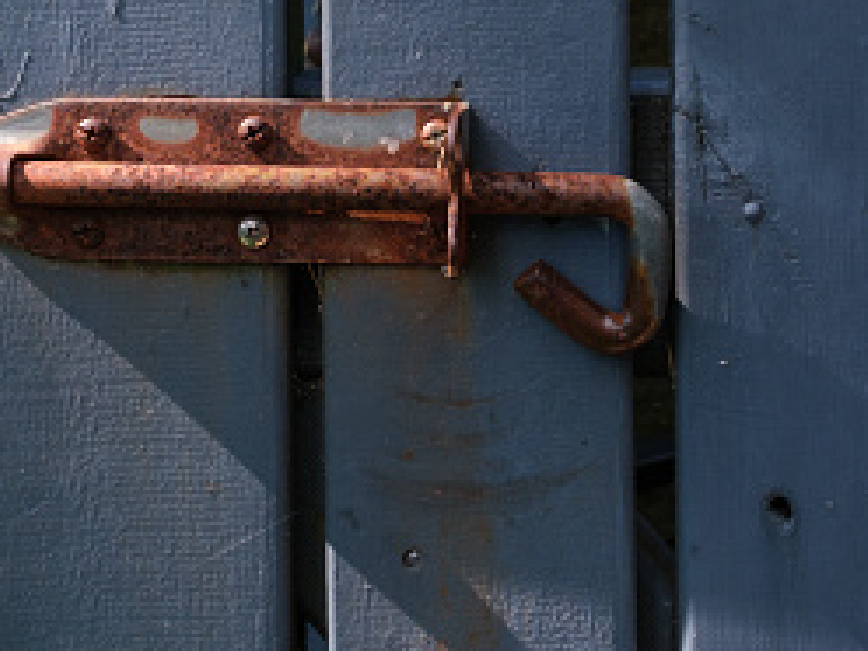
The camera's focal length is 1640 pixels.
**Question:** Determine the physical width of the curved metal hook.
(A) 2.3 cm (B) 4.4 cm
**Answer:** B

